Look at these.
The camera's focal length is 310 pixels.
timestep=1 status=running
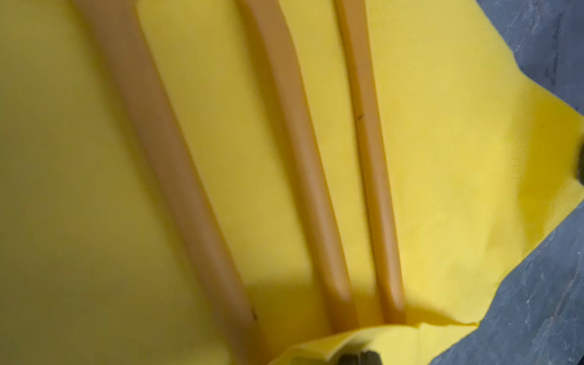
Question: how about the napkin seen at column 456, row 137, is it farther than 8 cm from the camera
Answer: yes

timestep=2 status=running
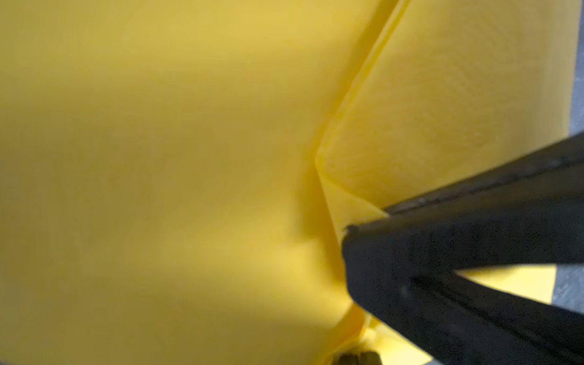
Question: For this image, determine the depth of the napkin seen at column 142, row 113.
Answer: Depth: 6.5 cm.

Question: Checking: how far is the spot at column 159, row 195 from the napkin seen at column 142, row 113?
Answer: 1.5 cm or so.

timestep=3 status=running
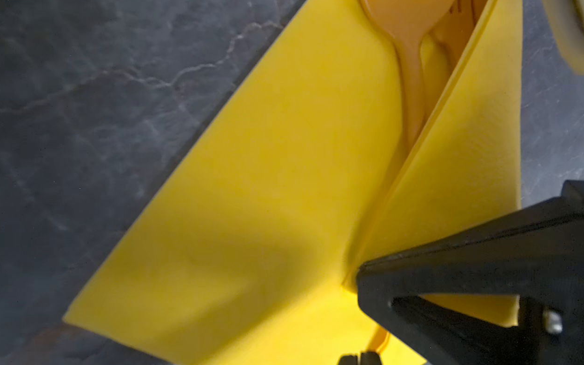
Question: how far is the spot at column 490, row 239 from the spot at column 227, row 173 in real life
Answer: My estimate is 8.5 cm.

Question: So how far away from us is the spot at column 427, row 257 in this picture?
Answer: About 9.7 cm.

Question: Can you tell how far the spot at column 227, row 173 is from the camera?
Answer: That's 10.5 cm.

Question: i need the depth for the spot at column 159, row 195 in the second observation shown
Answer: Maybe 6.9 cm.

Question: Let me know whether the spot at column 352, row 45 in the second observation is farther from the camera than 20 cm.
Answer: no

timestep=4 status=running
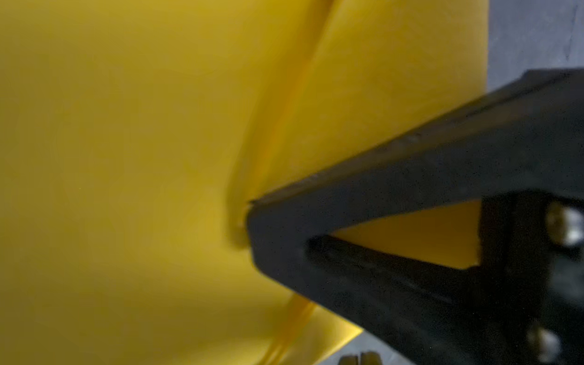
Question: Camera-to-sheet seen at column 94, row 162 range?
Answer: About 6.7 cm from the camera.

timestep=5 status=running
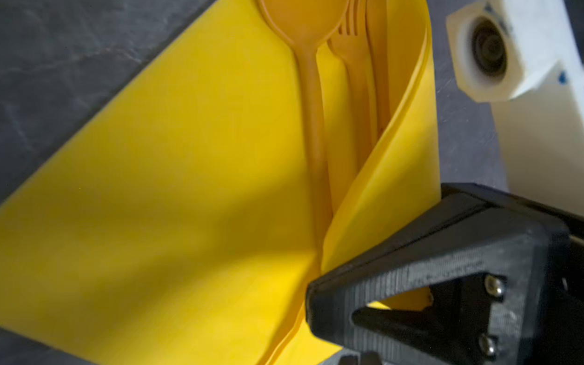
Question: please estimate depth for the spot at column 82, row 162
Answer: It's about 11.1 cm away.

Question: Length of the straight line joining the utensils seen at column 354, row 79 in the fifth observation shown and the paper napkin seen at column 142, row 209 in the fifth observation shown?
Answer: ~10.4 cm

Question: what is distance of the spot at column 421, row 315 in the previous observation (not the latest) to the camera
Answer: Maybe 6.3 cm.

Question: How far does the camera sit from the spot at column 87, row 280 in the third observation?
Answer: The spot at column 87, row 280 in the third observation sits about 9.9 cm away.

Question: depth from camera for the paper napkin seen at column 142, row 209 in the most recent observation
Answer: Estimated at 11.8 cm.

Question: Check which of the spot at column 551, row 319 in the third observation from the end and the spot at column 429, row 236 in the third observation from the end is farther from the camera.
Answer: It would be the spot at column 429, row 236 in the third observation from the end.

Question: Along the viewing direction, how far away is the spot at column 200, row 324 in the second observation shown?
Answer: 7.7 cm.

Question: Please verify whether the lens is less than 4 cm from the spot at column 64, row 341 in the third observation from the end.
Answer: no

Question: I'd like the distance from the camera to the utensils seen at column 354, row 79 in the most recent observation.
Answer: I'd estimate 15.2 cm.

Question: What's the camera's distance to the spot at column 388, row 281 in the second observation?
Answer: It's about 6.0 cm away.

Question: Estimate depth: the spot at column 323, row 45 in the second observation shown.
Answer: Around 7.2 cm.

